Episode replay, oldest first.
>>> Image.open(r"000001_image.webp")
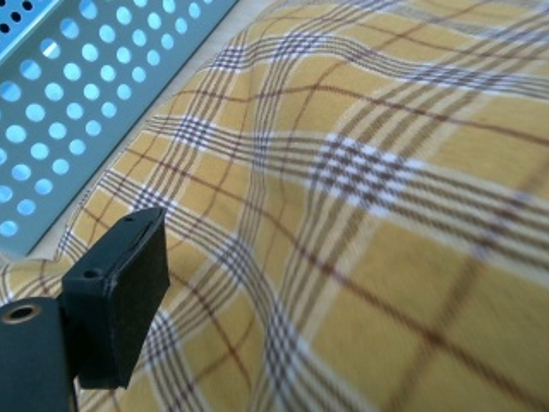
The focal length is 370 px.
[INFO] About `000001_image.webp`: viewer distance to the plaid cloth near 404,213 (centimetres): 5.3
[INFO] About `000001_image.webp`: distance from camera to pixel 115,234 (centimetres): 8.5
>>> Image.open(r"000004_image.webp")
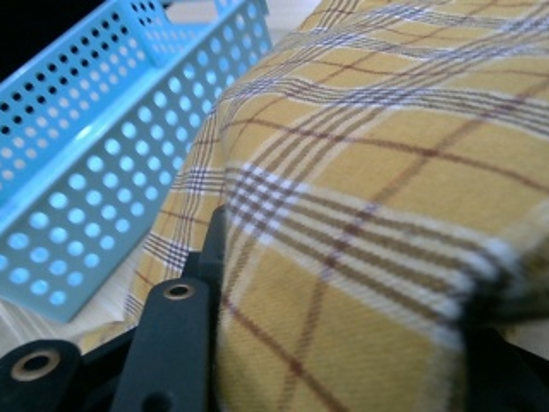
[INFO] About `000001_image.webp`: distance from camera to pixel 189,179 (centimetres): 13.1
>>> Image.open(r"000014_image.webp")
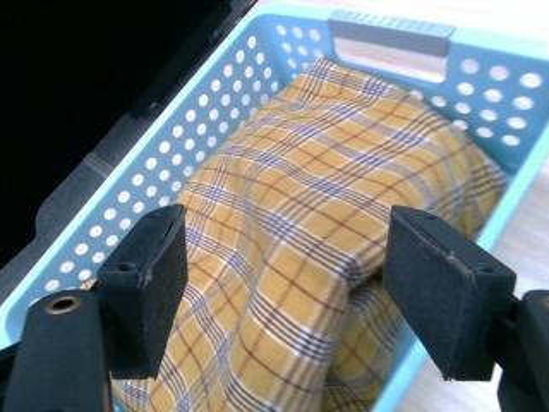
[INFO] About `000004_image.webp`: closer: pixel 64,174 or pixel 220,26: pixel 64,174
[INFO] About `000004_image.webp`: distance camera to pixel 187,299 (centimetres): 7.9
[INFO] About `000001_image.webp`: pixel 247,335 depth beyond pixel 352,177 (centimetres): 2.3
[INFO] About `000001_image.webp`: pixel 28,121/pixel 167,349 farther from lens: pixel 28,121
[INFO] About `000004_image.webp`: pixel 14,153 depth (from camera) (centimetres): 34.9
